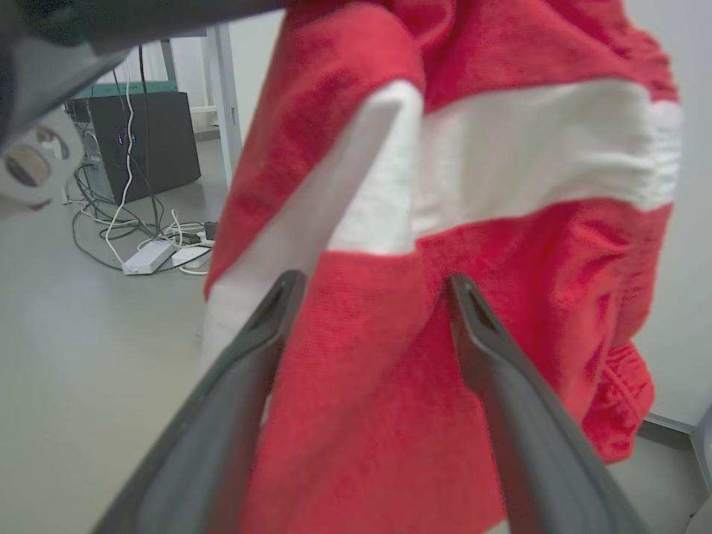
What's the camera's distance to the surface at (102,104)? No need to be exact. Use a full sentence.
From the viewpoint of this photo, the surface at (102,104) is 151 cm away.

which is deeper the surface at (21,277) or the surface at (533,443)
Use a full sentence.
Between the surface at (21,277) and the surface at (533,443), the object deeper in the scene is the surface at (21,277).

How far is the surface at (68,319) from where the picture was taken? No need to be exact. Use a full sentence.
From the viewpoint of this photo, the surface at (68,319) is 97 cm away.

Is the surface at (155,104) nearer the camera than the surface at (190,290) is?
no

The surface at (104,119) is how far from the surface at (21,277)? No need to be exact. Use a full sentence.
The segment joining the surface at (21,277) and the surface at (104,119) has a length of 76 cm.

Need depth of the surface at (104,119) from the camera. No need to be exact. Use a full sentence.
The surface at (104,119) has a depth from the camera of 154 cm.

Estimate the real-world distance between the surface at (190,290) and the surface at (68,319). No need to be exact. Use a full sentence.
The distance from the surface at (190,290) to the surface at (68,319) is 30 cm.

